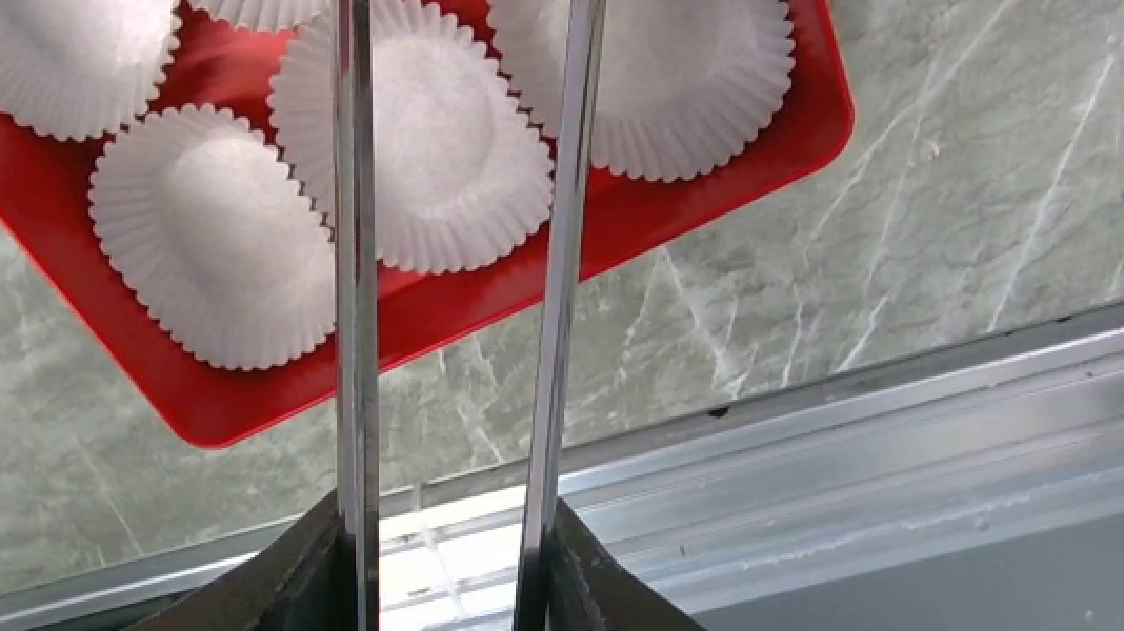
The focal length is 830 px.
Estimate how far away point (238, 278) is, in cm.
26.9
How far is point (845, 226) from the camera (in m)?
0.273
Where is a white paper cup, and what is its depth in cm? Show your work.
Position in the image: (215, 236)
Edges: (136, 122), (294, 358)
Size in pixels = √((294 − 136)² + (358 − 122)²) = 284 px
Real size ≈ 8.3 cm
Distance = focal length × real size / size in pixels = 830 × 8.3 / 284 = 24.3 cm
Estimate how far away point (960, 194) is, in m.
0.269
